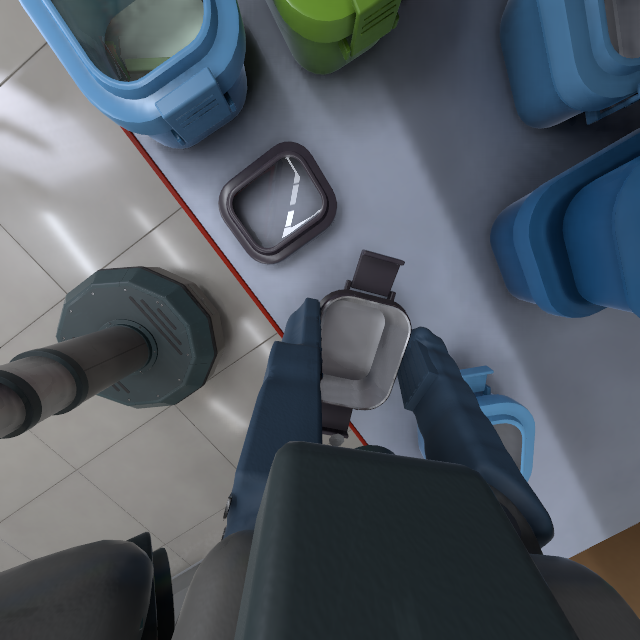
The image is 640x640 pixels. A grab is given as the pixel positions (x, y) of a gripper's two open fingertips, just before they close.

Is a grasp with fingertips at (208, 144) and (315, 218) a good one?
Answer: No

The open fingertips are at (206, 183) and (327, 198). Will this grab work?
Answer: No

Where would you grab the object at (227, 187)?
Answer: [[232, 242], [328, 173]]

